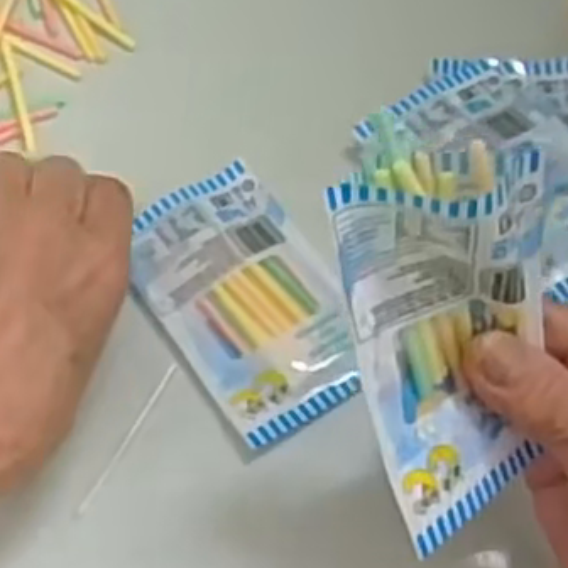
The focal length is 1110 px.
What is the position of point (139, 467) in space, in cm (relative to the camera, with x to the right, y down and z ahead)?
(-5.1, 6.4, 39.2)

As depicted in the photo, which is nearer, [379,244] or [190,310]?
[379,244]

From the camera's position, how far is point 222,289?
1.364 feet

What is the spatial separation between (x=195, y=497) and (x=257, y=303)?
7.5 cm

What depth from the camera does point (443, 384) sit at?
316 mm

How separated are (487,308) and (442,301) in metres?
0.016

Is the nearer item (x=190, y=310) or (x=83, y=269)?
(x=83, y=269)

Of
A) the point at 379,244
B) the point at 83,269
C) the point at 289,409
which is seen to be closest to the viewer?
the point at 379,244

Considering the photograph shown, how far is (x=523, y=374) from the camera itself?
30.7 centimetres

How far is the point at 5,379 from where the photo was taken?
32.8 centimetres

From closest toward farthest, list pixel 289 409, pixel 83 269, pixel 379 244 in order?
1. pixel 379 244
2. pixel 83 269
3. pixel 289 409

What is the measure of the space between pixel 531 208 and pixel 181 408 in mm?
162

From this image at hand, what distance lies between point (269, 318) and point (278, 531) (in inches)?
3.02

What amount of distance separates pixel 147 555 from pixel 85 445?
1.80 inches

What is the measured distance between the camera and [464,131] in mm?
444

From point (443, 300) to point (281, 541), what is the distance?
4.83 inches

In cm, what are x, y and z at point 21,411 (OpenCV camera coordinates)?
(-7.8, 3.8, 32.9)

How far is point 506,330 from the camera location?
12.26 inches

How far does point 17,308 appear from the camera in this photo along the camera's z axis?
33.9 centimetres

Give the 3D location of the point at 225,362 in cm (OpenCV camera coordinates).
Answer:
(-2.1, 2.8, 40.5)

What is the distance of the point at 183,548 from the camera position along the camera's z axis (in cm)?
38.1

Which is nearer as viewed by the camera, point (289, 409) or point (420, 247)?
point (420, 247)

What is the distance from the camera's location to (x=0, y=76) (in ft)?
1.532
